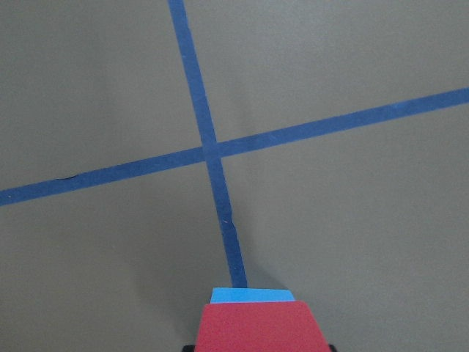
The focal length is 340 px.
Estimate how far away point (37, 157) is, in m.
0.227
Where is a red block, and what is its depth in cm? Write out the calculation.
Position in the image: (279, 326)
Opposite edges: (200, 326), (318, 326)
Span in pixels = 318 − 200 = 118 px
Real span ≈ 4.5 cm
Depth = focal length × real span ÷ span in pixels = 340 × 4.5 ÷ 118 = 13.0 cm
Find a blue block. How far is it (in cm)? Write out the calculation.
Position in the image: (222, 295)
Opposite edges: (212, 295), (292, 295)
Span in pixels = 292 − 212 = 80 px
Real span ≈ 5.1 cm
Depth = focal length × real span ÷ span in pixels = 340 × 5.1 ÷ 80 = 21.7 cm
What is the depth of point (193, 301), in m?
0.225
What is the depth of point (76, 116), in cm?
22.7
